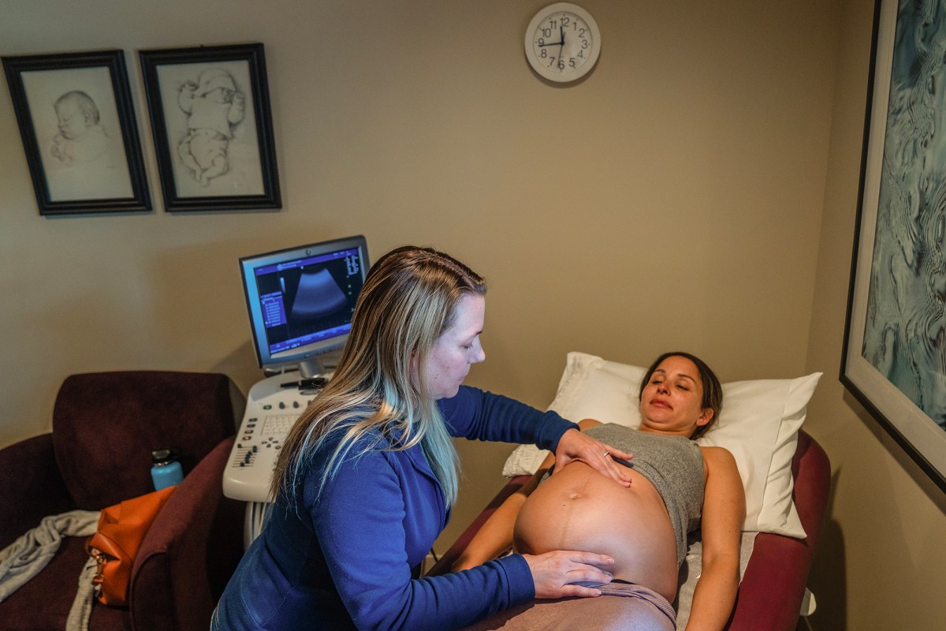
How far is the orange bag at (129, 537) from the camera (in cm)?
185.6
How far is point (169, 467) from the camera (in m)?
2.178
